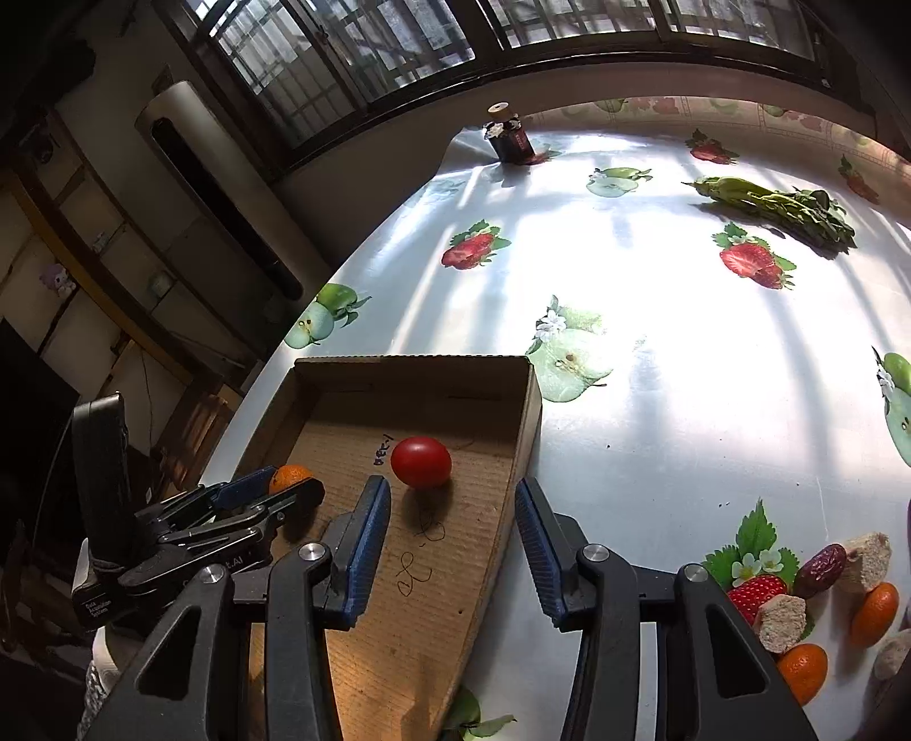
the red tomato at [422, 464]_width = 3.3 centimetres.
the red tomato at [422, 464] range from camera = 18.1 centimetres.
